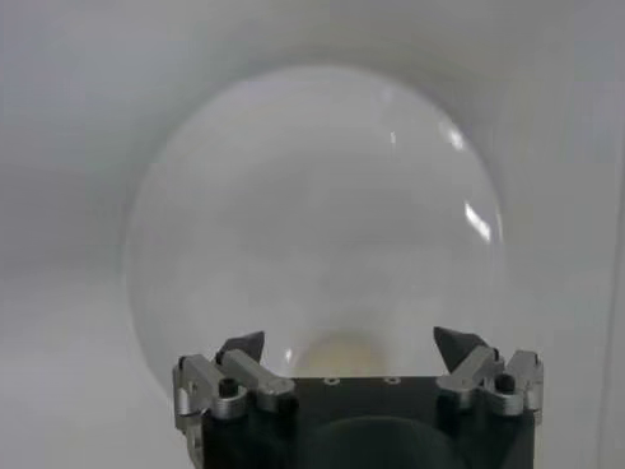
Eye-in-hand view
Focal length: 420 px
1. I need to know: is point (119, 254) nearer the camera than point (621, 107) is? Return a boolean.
true
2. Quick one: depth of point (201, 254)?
about 32.6cm
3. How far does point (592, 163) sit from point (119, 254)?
about 44.1cm
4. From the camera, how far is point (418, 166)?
about 35.7cm
